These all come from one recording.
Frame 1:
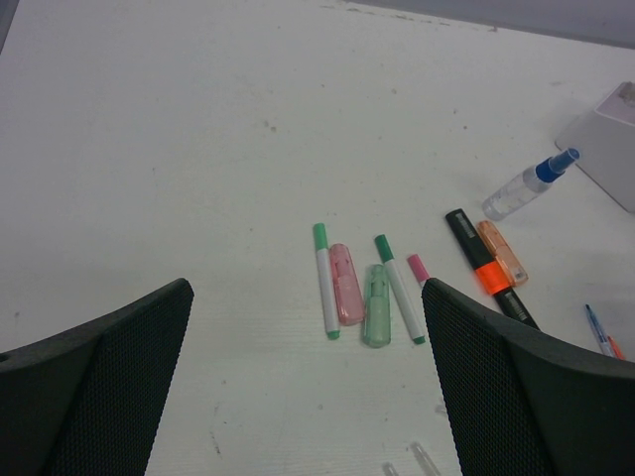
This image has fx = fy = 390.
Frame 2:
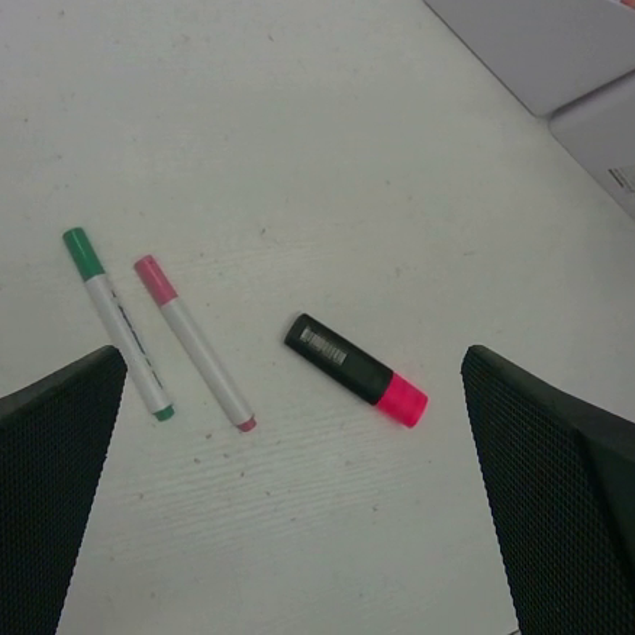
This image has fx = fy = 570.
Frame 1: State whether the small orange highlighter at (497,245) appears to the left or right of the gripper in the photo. Right
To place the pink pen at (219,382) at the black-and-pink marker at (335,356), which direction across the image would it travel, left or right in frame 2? Right
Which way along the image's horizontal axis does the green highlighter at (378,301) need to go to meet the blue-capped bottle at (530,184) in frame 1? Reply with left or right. Right
